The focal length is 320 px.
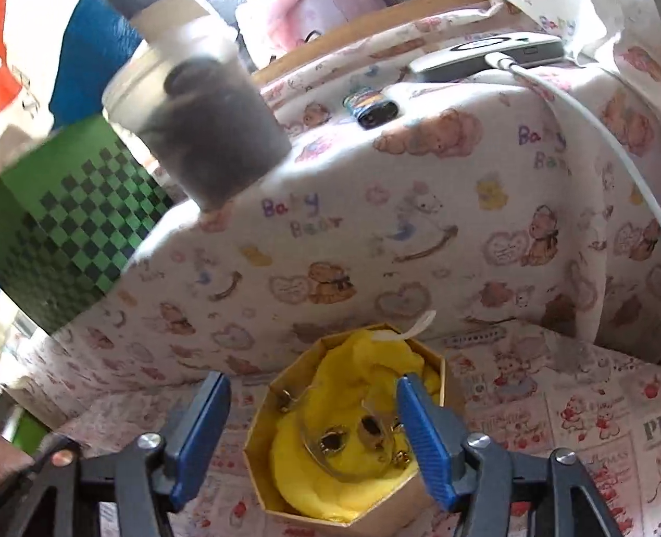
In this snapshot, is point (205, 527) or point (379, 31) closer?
point (205, 527)

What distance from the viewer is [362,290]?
0.635 feet

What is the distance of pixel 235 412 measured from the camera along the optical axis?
0.788ft

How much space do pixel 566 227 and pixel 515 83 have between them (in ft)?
0.273

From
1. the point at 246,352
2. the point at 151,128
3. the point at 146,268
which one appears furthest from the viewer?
the point at 246,352

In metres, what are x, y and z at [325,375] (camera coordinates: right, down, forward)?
(-0.003, 0.068, 0.196)

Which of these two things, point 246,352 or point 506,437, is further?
point 246,352

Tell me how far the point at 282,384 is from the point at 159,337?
133mm

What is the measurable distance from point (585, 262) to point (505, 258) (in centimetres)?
4.9

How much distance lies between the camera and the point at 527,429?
13.4cm

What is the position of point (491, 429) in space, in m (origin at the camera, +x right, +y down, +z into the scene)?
(0.091, 0.087, 0.144)

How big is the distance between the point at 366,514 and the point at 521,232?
0.154 meters

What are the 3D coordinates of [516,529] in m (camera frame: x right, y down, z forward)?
(0.093, 0.122, 0.094)

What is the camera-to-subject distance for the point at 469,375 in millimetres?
179

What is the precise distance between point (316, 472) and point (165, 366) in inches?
8.46

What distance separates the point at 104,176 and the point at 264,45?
206 millimetres

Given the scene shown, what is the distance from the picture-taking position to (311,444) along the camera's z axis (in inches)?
6.63

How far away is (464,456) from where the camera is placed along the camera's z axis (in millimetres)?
65

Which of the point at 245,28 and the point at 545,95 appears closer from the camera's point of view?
the point at 545,95

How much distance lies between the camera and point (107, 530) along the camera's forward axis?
0.562 ft

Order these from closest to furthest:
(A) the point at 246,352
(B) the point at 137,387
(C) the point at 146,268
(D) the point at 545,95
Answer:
1. (D) the point at 545,95
2. (C) the point at 146,268
3. (A) the point at 246,352
4. (B) the point at 137,387

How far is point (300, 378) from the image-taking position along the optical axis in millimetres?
203

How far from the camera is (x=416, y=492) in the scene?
0.108 m
